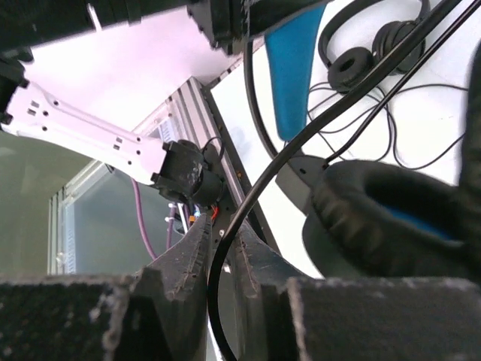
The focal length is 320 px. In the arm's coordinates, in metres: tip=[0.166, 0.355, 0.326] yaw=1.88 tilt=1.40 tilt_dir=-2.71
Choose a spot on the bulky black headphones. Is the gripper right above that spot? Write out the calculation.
Bulky black headphones: at (407, 226)
Going straight down, the gripper lands at: (381, 295)
Offset right in the picture ~ 0.072 m
Offset up in the picture ~ -0.011 m, after correcting for the viewing angle (in raw pixels, the point is above the landing spot)
Picture right, in the arm's axes = (cos(yaw), sin(yaw)) = (cos(1.88), sin(1.88)) = (-0.304, 0.953)
Picture up, in the arm's axes = (-sin(yaw), cos(yaw)) = (-0.953, -0.304)
Move = offset right * picture right + offset up * picture up = 0.072 * (-0.304, 0.953) + (-0.011) * (-0.953, -0.304) = (-0.011, 0.072) m
Goal = tip + move = (0.166, 0.355) + (-0.011, 0.072) = (0.155, 0.427) m
Distance to move = sqrt((-0.011)**2 + 0.072**2) = 0.073 m
Lined up (within 0.02 m)? 0.073 >= 0.02, so no
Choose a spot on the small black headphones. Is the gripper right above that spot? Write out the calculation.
Small black headphones: at (350, 68)
Going straight down, the gripper lands at: (381, 295)
Offset right in the picture ~ 0.036 m, after correcting for the viewing angle (in raw pixels, the point is left of the landing spot)
Offset up in the picture ~ 0.295 m
Picture right, in the arm's axes = (cos(yaw), sin(yaw)) = (cos(1.88), sin(1.88)) = (-0.304, 0.953)
Picture up, in the arm's axes = (-sin(yaw), cos(yaw)) = (-0.953, -0.304)
Move = offset right * picture right + offset up * picture up = 0.036 * (-0.304, 0.953) + 0.295 * (-0.953, -0.304) = (-0.292, -0.055) m
Goal = tip + move = (0.166, 0.355) + (-0.292, -0.055) = (-0.126, 0.300) m
Distance to move = sqrt((-0.292)**2 + (-0.055)**2) = 0.297 m
Lined up (within 0.02 m)? 0.297 >= 0.02, so no
